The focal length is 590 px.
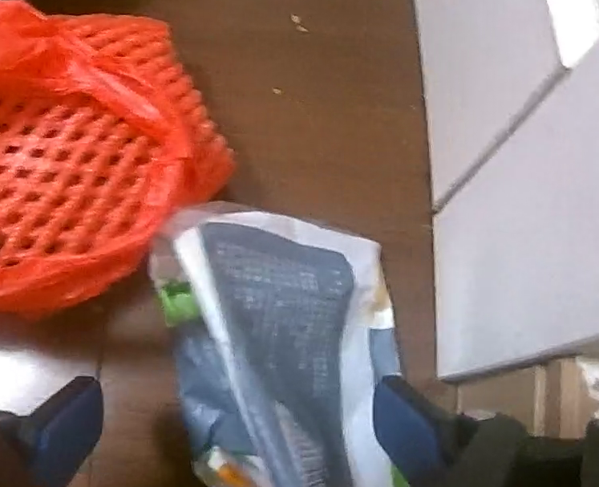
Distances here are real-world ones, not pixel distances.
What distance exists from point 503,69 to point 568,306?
0.09 meters

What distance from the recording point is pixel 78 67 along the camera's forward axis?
16.5 cm

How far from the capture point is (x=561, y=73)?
164mm

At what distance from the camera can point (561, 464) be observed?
0.08 meters

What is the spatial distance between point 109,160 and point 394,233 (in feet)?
0.43

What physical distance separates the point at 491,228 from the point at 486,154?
29 millimetres

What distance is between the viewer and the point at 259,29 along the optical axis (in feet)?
0.88

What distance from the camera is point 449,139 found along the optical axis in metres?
0.25

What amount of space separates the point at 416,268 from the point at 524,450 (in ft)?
0.55

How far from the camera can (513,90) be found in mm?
194

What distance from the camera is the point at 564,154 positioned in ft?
0.54

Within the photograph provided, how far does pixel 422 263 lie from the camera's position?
25.2 centimetres

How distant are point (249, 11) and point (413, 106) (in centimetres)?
8.9

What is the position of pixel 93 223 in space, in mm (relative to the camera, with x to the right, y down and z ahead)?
(-57, -6, 159)

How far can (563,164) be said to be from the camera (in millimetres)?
166

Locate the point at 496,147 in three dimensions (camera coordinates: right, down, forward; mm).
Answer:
(74, -36, 213)

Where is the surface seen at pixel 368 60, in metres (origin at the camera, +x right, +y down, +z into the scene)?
(0.034, -0.087, 0.274)

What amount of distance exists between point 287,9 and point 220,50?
1.66 inches
